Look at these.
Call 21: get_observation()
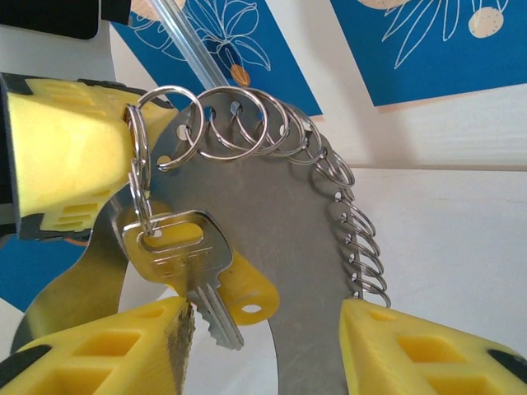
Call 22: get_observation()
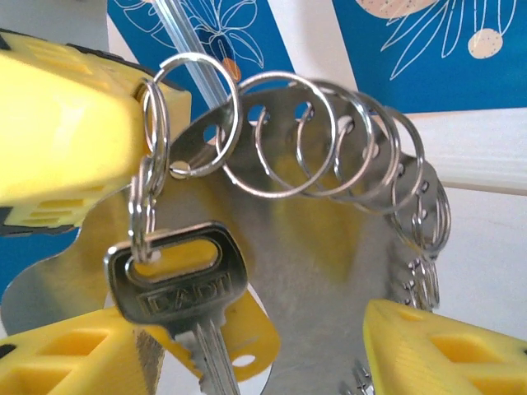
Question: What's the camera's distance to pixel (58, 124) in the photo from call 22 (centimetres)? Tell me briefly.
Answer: Depth: 6.4 centimetres.

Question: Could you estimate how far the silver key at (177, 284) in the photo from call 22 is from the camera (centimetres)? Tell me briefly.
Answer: Somewhere near 6.6 centimetres.

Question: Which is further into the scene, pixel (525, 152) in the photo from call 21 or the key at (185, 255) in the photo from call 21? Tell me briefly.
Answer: pixel (525, 152) in the photo from call 21

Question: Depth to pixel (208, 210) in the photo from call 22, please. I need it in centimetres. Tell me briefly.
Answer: 7.6 centimetres.

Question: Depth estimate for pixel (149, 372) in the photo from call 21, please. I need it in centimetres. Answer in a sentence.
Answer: I'd estimate 6.3 centimetres.

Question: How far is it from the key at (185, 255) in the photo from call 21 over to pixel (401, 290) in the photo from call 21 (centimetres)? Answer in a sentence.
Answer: The distance is about 40.0 centimetres.

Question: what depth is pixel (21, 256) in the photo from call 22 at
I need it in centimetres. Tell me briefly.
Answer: Maybe 61.0 centimetres.

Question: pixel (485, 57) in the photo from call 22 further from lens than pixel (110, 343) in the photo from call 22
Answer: yes

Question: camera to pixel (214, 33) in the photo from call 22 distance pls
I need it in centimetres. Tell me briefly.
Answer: Close to 69.6 centimetres.

